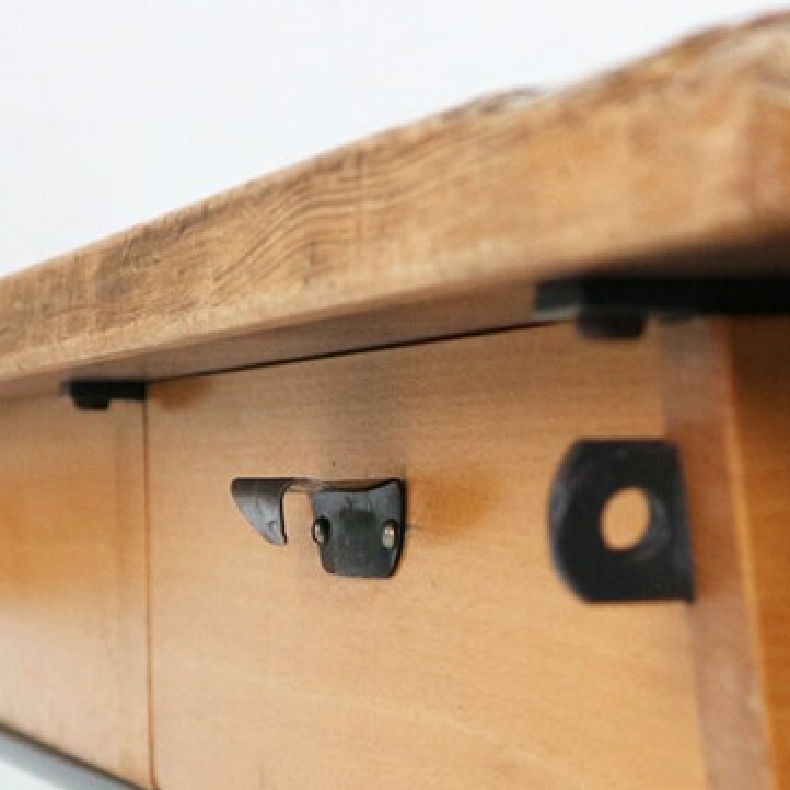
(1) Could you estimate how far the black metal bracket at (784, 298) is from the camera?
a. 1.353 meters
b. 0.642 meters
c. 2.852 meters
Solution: b
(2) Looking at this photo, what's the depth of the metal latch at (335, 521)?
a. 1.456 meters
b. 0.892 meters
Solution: b
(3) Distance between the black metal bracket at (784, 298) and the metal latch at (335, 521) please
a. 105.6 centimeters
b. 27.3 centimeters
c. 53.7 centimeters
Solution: b
